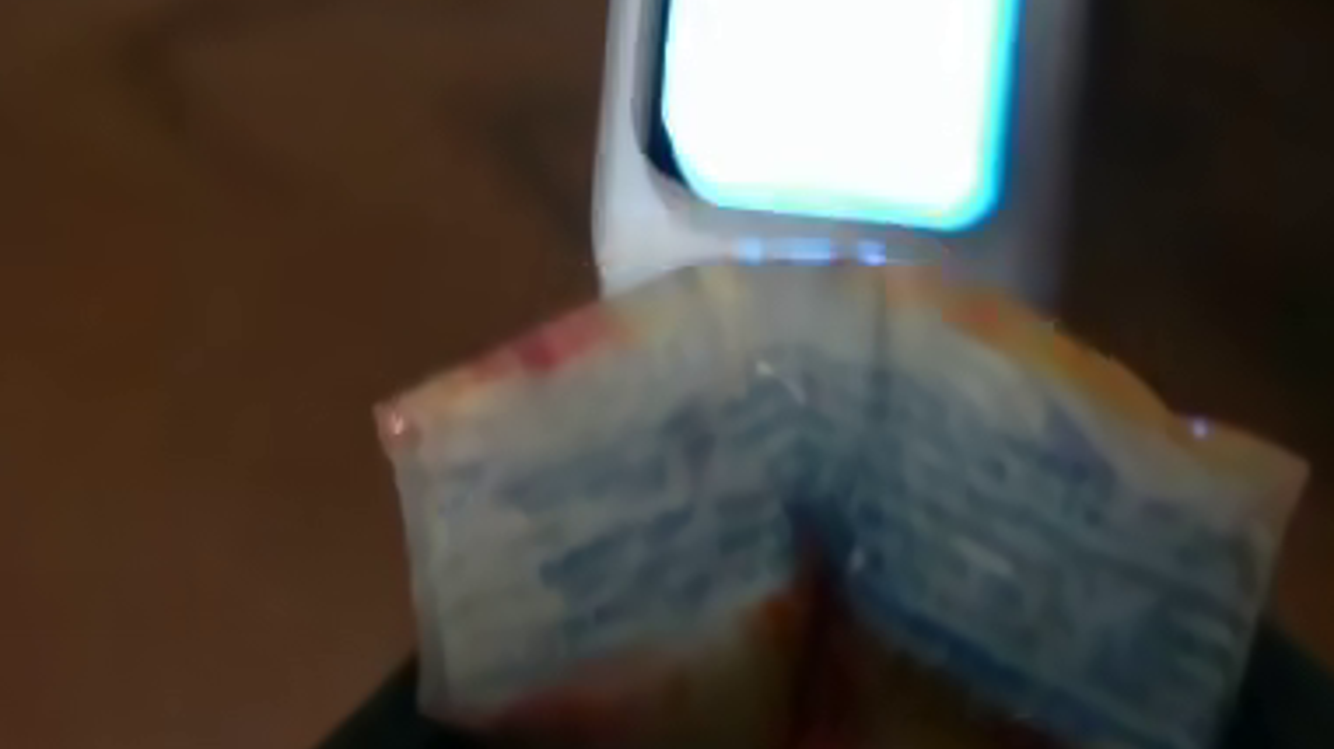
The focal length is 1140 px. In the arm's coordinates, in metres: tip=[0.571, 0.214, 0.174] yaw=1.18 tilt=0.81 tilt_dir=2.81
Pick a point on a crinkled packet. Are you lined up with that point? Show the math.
Crinkled packet: pixel (831, 512)
Where the gripper would land, going straight down: (817, 636)
Error right in the image ≈ 0.003 m
Error up in the image ≈ 0.007 m
Image right, in the arm's axes = (cos(yaw), sin(yaw)) = (cos(1.18), sin(1.18)) = (0.381, 0.925)
Image up, in the arm's axes = (-sin(yaw), cos(yaw)) = (-0.925, 0.381)
Move = error right × image right + error up × image up = 0.003 × (0.381, 0.925) + 0.007 × (-0.925, 0.381) = (-0.005, 0.005) m
New position = tip + move = (0.571, 0.214) + (-0.005, 0.005) = (0.566, 0.219) m
Length of the move = √((-0.005)² + 0.005²) = 0.007 m
Lined up (within 0.02 m)? 0.007 < 0.02, so yes
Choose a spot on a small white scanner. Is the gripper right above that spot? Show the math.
Small white scanner: pixel (838, 12)
Where the gripper would land, going straight down: (817, 636)
Error right in the image ≈ -0.002 m
Error up in the image ≈ 0.116 m
Image right, in the arm's axes = (cos(yaw), sin(yaw)) = (cos(1.18), sin(1.18)) = (0.381, 0.925)
Image up, in the arm's axes = (-sin(yaw), cos(yaw)) = (-0.925, 0.381)
Move = error right × image right + error up × image up = -0.002 × (0.381, 0.925) + 0.116 × (-0.925, 0.381) = (-0.108, 0.042) m
New position = tip + move = (0.571, 0.214) + (-0.108, 0.042) = (0.463, 0.256) m
Length of the move = √((-0.108)² + 0.042²) = 0.116 m
Lined up (within 0.02 m)? 0.116 ≥ 0.02, so no
